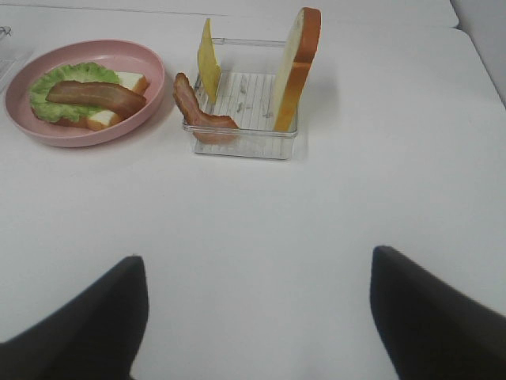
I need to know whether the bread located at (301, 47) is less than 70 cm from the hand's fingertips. Yes
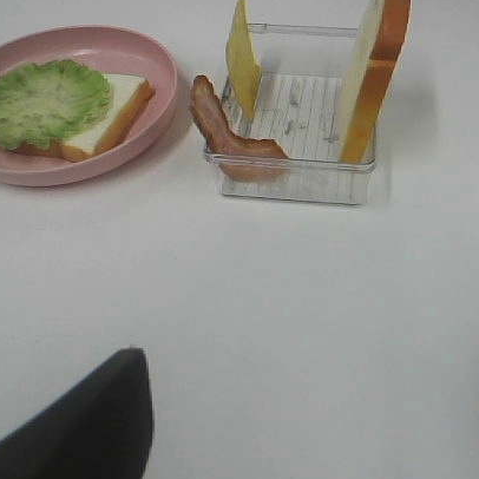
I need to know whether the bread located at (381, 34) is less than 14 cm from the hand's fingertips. No
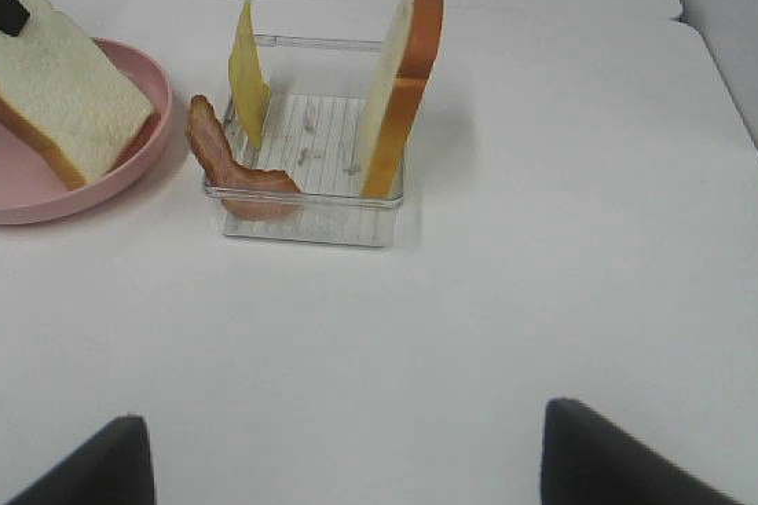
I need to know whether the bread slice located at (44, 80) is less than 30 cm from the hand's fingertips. No
